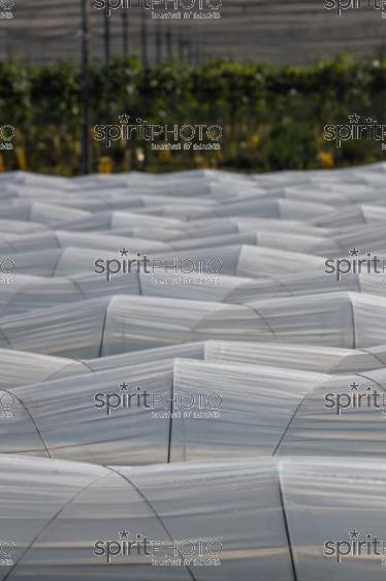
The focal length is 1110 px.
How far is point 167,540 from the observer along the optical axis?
974 cm

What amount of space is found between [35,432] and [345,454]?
3.53 meters

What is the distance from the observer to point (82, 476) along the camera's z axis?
10.6m

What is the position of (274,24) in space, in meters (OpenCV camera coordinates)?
(4.04, -13.29, 55.57)

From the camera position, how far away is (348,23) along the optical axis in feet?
183

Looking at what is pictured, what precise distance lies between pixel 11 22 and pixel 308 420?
45040 mm

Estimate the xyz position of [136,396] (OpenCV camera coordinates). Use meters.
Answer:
(-0.65, 1.23, 12.85)

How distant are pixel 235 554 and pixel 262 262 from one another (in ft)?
41.6

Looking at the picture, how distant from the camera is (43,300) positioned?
1977 cm

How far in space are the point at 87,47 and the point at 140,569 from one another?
33.2 m

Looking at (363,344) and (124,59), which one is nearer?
(363,344)

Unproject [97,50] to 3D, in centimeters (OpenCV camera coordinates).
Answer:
(-533, -1343, 6213)

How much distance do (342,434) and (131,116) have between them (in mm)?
37378

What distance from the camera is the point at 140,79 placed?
46.9 m

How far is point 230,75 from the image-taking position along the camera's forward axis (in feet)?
156

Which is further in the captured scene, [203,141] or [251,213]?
[203,141]

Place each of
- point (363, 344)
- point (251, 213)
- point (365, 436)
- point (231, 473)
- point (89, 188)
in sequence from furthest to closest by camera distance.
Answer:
1. point (89, 188)
2. point (251, 213)
3. point (363, 344)
4. point (365, 436)
5. point (231, 473)

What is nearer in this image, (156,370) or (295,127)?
(156,370)

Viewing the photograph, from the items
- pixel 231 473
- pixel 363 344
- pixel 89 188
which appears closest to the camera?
pixel 231 473

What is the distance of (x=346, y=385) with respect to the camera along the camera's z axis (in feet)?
42.4

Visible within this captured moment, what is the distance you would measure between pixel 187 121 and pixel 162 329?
109 ft

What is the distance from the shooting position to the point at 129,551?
9.58 meters

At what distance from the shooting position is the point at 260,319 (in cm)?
1718
